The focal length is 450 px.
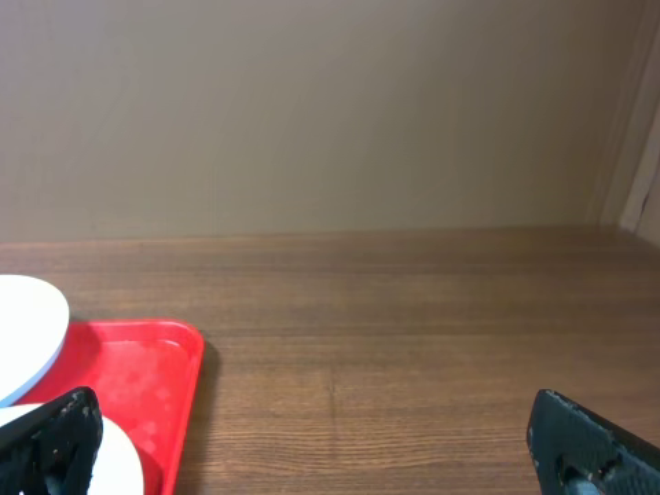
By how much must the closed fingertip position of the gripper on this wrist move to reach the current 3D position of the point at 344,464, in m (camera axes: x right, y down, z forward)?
(0.013, 0.108, 0.199)

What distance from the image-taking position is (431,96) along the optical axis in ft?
1.873

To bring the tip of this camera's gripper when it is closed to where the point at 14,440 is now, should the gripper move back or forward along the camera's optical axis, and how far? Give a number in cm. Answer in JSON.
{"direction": "back", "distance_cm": 2.8}

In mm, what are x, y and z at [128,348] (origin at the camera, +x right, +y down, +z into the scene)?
(-178, 89, 387)

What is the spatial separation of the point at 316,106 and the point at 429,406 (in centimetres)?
38.0

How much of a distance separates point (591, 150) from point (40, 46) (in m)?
0.715

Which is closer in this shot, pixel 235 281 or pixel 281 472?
pixel 281 472

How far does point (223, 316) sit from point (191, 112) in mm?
266

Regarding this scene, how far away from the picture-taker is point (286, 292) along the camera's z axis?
486 mm

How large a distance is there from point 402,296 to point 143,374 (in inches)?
10.55

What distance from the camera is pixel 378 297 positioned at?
0.482m

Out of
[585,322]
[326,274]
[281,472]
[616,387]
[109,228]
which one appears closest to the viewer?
[281,472]

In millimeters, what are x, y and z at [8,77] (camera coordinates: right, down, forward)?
(-375, -198, 502)

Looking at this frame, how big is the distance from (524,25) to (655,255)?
0.343m

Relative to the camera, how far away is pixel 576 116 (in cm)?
60.5

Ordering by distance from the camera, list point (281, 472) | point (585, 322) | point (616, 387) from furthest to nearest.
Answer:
point (585, 322)
point (616, 387)
point (281, 472)

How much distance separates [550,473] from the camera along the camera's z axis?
0.288ft

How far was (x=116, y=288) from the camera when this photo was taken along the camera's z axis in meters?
0.487

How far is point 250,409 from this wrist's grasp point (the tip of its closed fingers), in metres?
0.261

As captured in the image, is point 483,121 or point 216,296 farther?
point 483,121

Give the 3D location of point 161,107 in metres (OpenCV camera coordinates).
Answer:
(-0.207, -0.171, 0.538)

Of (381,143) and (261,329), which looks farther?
(381,143)

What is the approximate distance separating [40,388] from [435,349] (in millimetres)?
329

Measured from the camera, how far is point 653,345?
1.375 feet

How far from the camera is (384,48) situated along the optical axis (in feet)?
1.767

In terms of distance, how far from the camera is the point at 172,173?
1.892ft

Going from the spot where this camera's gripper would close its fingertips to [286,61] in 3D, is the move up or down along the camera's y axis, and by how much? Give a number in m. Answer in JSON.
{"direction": "up", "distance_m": 0.258}
